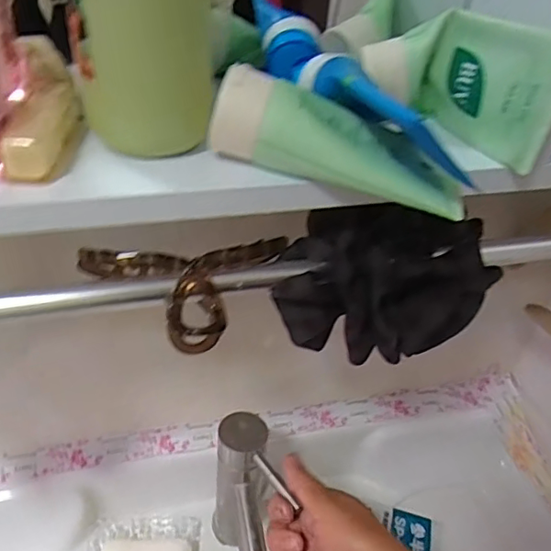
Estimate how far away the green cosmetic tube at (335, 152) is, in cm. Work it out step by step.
Opposite edges: (211, 114), (460, 191)
Physical span ≈ 13.6 cm
Apparent span = √((460 − 211)² + (191 − 114)²) = 261 px
Focal length ≈ 540 px
Distance from the camera = focal length × physical span ÷ apparent span = 540 × 13.6 ÷ 261 = 28.1 cm
